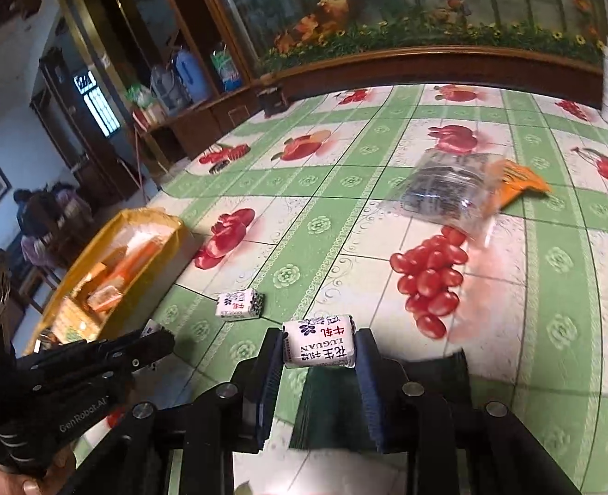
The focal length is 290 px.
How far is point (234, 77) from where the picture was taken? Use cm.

130.1 cm

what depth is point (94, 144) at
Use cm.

275.4 cm

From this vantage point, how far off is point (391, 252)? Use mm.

202 mm

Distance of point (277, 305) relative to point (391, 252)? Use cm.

9.2 cm

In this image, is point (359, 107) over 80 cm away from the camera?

No

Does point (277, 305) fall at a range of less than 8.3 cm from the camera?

No

